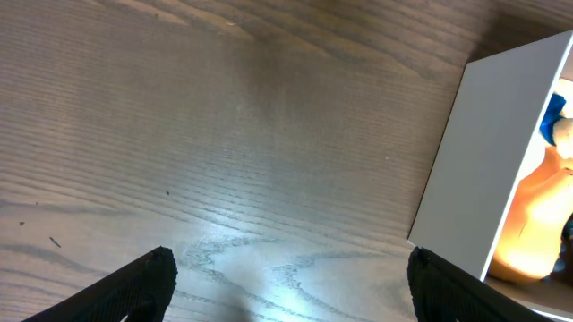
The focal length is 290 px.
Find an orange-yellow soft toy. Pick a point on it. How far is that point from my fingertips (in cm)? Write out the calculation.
Where the fingertips would meet: at (286, 264), depth ≈ 9.5 cm
Orange-yellow soft toy: at (525, 255), depth ≈ 24.1 cm
Forward = object depth − fingertip depth = 24.1 − 9.5 = 14.6 cm
Right of the fingertips ≈ 20.0 cm
Down from the fingertips ≈ 4.5 cm
Distance = √(forward² + right² + down²) = √(14.6² + 20.0² + 4.5²) = 25.2 cm
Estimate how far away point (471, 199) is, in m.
0.22
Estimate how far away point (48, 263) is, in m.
0.27
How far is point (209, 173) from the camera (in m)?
0.27
